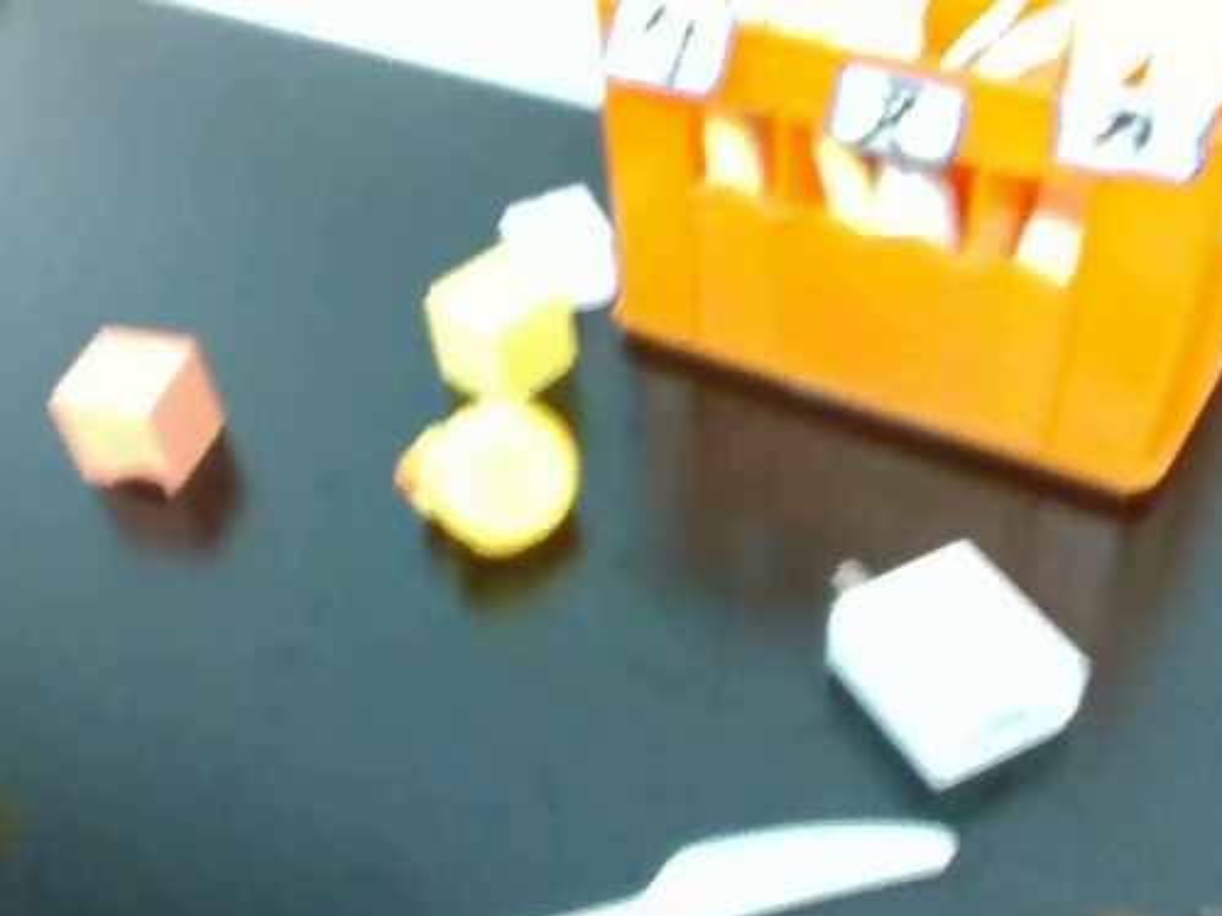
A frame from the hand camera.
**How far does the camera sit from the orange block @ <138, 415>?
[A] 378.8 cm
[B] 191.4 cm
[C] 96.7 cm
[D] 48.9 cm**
[D] 48.9 cm

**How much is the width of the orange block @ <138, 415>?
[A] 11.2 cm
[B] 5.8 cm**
[B] 5.8 cm

